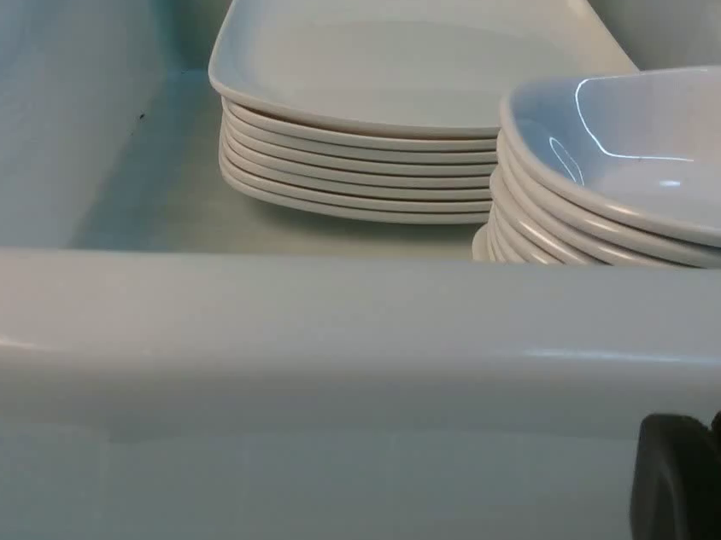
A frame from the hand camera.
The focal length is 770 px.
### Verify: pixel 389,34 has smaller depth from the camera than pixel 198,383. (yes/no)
No.

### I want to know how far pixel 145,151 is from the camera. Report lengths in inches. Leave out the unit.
19.5

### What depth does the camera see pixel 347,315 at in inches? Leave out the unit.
5.5

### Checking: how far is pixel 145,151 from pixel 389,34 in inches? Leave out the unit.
6.7

